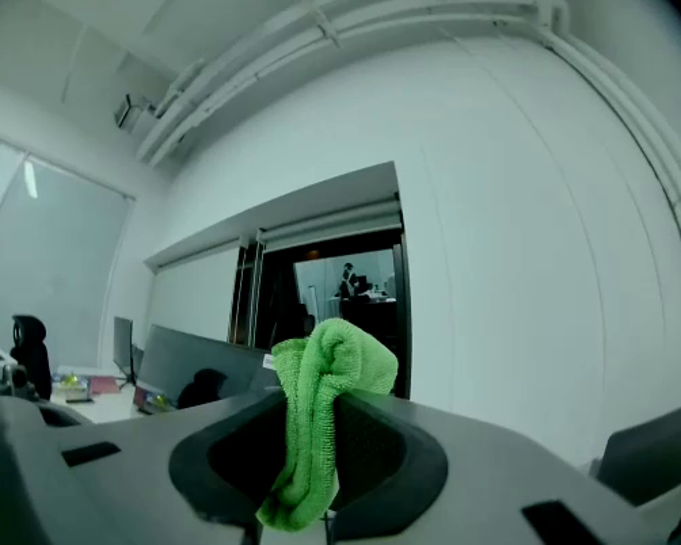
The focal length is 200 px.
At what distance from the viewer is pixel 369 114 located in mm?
765

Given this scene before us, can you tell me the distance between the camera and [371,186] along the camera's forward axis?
75.6cm

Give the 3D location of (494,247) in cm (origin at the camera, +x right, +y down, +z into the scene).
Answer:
(38.4, -6.7, 45.9)

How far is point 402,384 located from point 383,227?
23.76 inches

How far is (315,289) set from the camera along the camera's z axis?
1029 millimetres

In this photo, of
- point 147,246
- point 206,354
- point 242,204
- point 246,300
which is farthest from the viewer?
point 147,246

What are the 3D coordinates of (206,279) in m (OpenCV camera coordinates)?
(-0.818, 0.036, 1.107)

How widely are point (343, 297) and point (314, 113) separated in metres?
0.964

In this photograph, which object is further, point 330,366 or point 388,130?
point 388,130

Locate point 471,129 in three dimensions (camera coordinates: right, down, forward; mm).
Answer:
(450, -485, 575)

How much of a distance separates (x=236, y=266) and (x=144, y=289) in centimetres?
129.2

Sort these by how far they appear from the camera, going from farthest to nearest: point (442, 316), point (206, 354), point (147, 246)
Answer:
point (147, 246) > point (442, 316) > point (206, 354)

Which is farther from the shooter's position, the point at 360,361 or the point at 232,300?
the point at 232,300

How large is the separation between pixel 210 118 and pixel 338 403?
257.1 cm

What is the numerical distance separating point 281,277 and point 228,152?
983 mm

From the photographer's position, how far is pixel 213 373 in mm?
178

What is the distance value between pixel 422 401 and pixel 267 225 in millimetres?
980

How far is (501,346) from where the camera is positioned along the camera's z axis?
15.33 inches

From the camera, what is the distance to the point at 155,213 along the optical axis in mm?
1539

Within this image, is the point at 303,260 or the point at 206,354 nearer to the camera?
the point at 206,354

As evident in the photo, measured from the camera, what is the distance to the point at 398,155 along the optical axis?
0.644 m

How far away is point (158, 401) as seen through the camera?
0.240 m

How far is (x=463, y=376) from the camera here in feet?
1.312
